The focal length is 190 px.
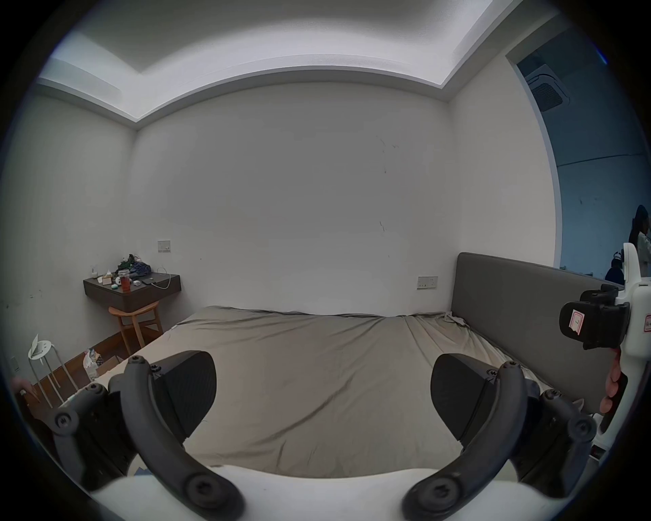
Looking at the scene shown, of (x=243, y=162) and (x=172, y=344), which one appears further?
(x=243, y=162)

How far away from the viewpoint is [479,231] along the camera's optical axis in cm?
108.5

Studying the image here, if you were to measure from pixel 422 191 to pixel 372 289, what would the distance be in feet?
2.69

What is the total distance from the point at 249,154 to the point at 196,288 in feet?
3.77

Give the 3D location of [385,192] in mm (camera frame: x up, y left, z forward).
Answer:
(481, -419, 1256)

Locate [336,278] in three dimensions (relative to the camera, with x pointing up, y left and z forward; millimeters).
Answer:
(-124, -76, 1336)

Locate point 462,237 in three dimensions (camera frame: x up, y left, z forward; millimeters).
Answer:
(185, -1098, 1284)

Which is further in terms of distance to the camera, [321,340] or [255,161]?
[255,161]

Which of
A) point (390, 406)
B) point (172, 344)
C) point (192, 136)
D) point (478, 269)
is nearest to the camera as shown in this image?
point (390, 406)

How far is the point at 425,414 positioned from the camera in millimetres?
464

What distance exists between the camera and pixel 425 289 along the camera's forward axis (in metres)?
1.34

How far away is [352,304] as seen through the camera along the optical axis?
1.36 meters

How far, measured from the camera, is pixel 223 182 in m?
1.25

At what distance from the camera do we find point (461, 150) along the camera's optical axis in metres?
1.16

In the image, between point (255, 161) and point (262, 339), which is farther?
point (255, 161)

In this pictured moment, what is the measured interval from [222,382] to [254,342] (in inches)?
13.42

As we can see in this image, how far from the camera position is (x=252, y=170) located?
1238mm

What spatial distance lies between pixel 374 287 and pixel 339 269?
0.928 ft

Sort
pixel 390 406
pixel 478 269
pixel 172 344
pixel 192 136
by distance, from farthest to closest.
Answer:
pixel 192 136
pixel 478 269
pixel 172 344
pixel 390 406

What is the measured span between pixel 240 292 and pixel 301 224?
691mm

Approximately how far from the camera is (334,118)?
118.1 cm

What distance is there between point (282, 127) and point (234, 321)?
1.43m

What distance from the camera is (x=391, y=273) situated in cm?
132.9
